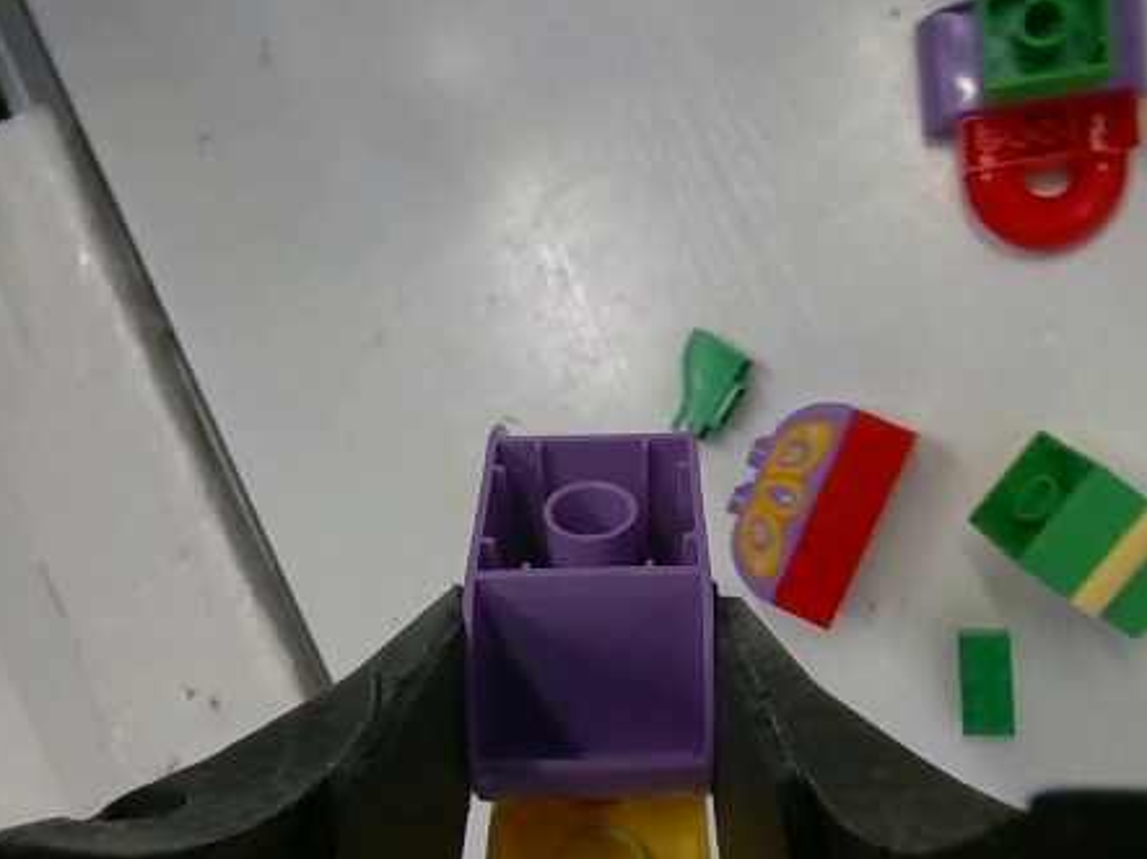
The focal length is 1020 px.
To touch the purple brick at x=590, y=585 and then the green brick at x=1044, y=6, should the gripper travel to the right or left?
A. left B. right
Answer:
B. right
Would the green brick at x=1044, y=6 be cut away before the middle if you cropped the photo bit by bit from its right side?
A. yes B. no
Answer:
A. yes
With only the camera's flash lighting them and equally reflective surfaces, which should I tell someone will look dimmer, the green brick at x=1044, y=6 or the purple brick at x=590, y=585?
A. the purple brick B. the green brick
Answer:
B. the green brick
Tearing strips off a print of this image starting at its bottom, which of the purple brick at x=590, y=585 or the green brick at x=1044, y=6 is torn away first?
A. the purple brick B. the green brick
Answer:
A. the purple brick
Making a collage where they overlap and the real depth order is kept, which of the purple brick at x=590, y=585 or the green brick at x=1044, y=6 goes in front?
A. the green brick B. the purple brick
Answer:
B. the purple brick
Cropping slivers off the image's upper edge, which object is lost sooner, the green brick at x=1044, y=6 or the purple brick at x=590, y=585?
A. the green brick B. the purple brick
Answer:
A. the green brick
